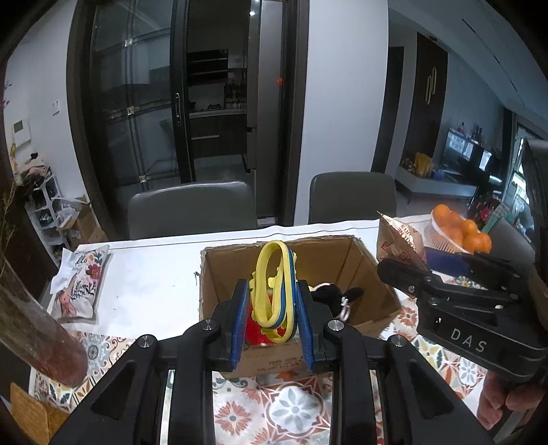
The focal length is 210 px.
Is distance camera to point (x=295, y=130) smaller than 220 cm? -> Yes.
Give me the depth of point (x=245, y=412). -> I'd estimate 22.3 cm.
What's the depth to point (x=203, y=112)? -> Estimated at 259.9 cm.
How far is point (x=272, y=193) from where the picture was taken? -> That's 171.6 cm.
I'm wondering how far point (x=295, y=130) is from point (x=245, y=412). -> Looks like 133.1 cm.
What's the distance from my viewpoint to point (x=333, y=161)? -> Looks like 136.1 cm.
